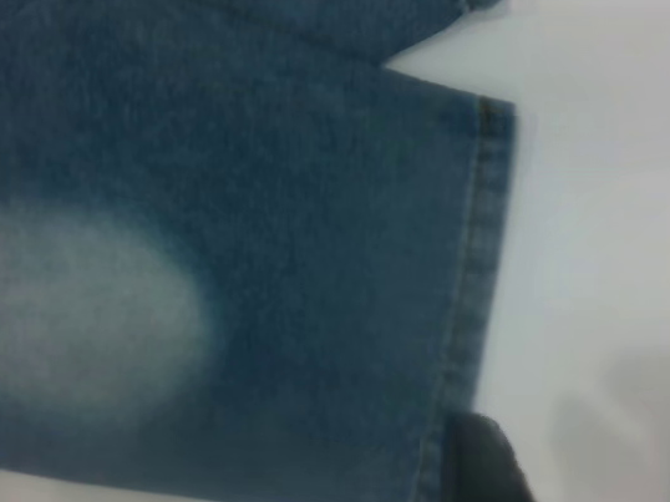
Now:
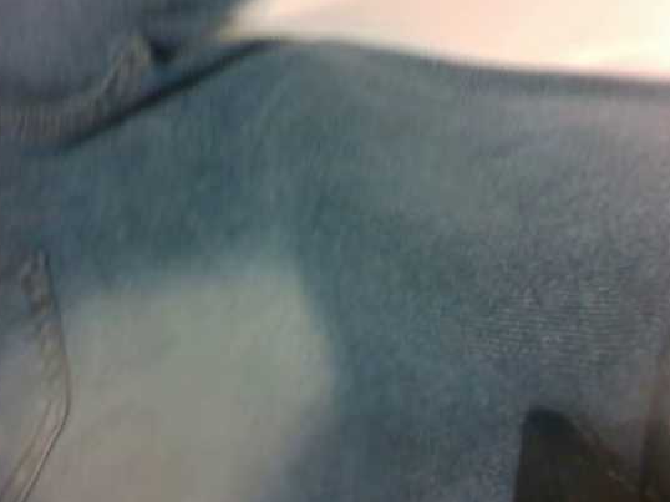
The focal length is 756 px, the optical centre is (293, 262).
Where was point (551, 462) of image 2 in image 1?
on the gripper
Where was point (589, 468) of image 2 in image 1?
on the gripper
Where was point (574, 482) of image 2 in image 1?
on the gripper
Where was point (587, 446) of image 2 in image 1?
on the gripper
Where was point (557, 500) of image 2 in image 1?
on the gripper
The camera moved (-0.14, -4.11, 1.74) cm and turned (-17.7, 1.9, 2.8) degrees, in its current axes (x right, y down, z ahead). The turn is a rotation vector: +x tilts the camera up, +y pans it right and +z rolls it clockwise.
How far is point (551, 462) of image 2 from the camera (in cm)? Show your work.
Same point in image 1: it moves with the camera, so can't triangulate
Depth ≈ 11.0 cm
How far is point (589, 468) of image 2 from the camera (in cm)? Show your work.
Same point in image 1: it moves with the camera, so can't triangulate
Depth ≈ 10.2 cm
